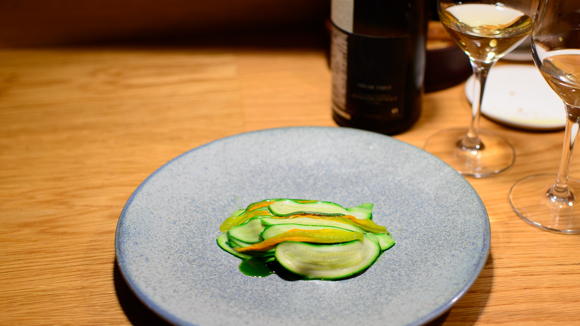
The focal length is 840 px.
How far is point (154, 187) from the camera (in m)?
0.600
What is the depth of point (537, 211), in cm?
64.4
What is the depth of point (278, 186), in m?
0.637
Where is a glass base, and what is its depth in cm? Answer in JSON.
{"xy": [558, 208], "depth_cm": 64.9}
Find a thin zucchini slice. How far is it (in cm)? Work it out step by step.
Pixel: (302, 236)
Edge pixels: (237, 249), (362, 233)
Span in the image = √((362 - 237)² + (249 - 233)²) = 126 px
True span ≈ 8.2 cm
Distance = focal length × true span / span in the image = 840 × 8.2 / 126 = 54.7 cm
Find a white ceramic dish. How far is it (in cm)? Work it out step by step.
Pixel: (520, 98)
Edge pixels: (469, 77), (565, 118)
Span in the image = √((565 - 469)² + (118 - 77)²) = 104 px
True span ≈ 9.9 cm
Distance = focal length × true span / span in the image = 840 × 9.9 / 104 = 80.0 cm
